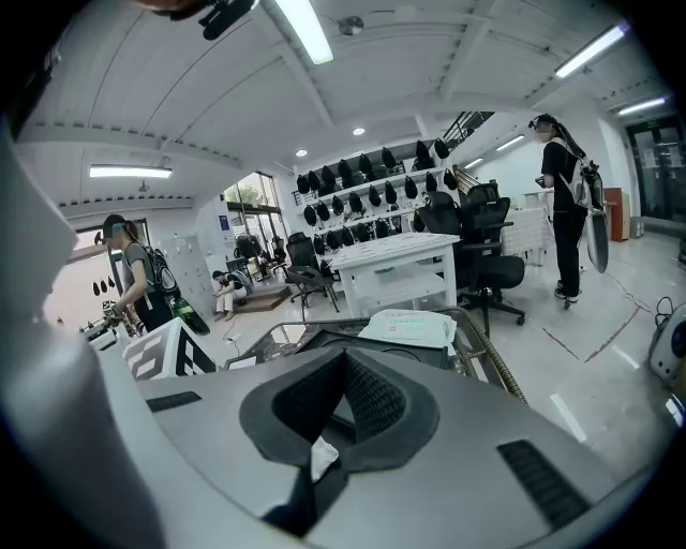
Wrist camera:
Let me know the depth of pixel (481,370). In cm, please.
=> 20.8 cm
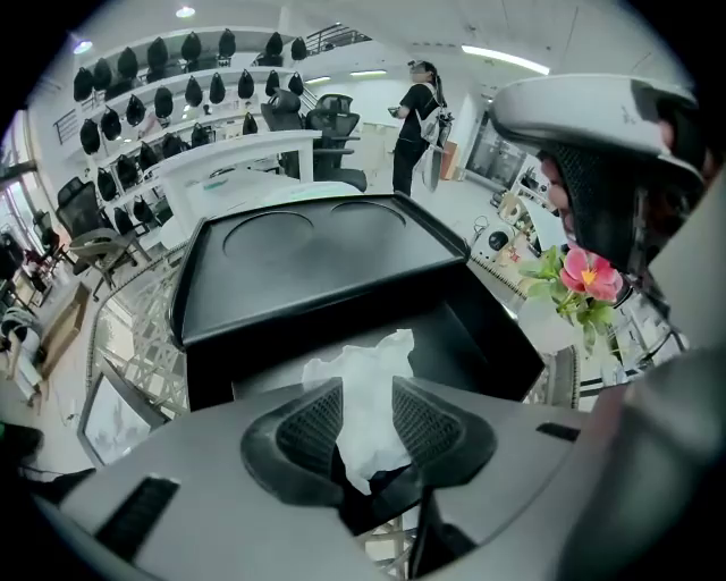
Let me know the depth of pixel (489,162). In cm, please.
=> 414.9 cm
